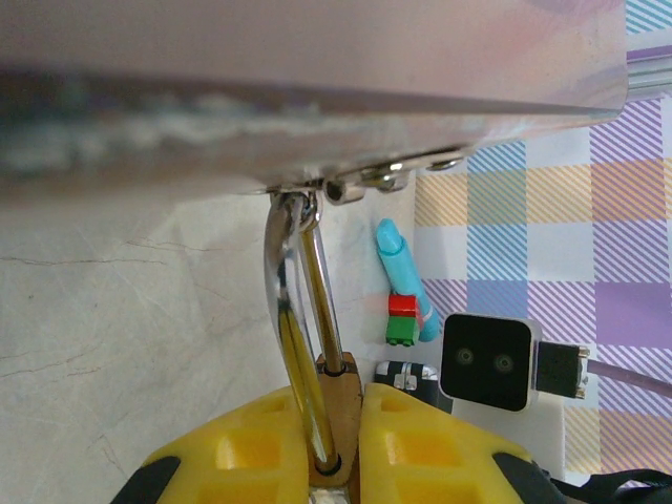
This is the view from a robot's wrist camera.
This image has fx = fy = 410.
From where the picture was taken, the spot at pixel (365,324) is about 41.5 cm away.
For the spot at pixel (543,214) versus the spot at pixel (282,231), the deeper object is the spot at pixel (543,214).
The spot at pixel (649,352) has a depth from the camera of 55.2 cm.
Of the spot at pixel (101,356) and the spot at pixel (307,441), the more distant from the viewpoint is the spot at pixel (101,356).
